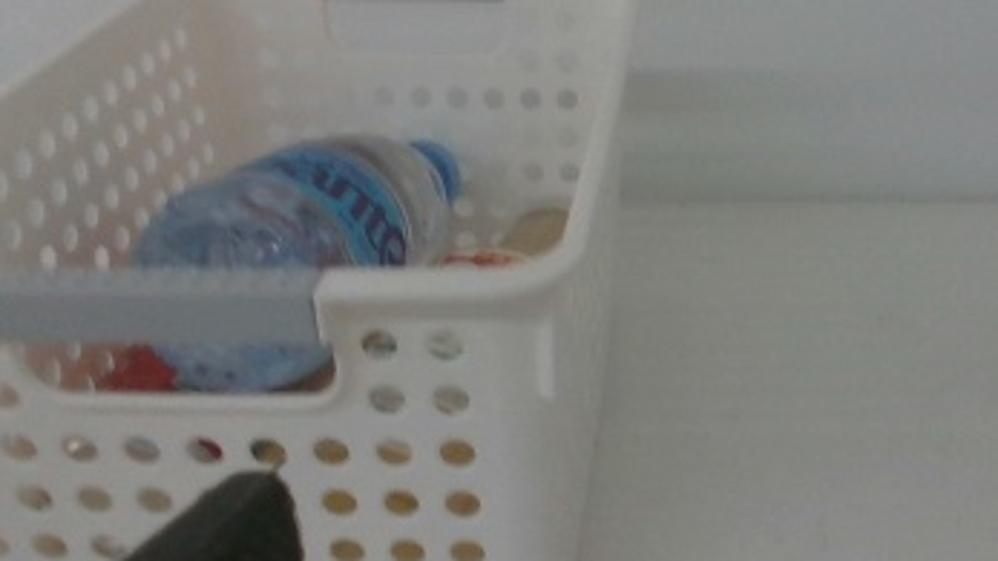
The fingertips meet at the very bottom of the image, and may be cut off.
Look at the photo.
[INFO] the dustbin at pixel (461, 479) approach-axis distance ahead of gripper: 16.3 cm
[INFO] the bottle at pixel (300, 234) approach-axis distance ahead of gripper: 26.9 cm
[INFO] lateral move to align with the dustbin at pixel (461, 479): Left: 5.0 cm
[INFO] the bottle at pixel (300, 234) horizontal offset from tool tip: Left: 11.2 cm
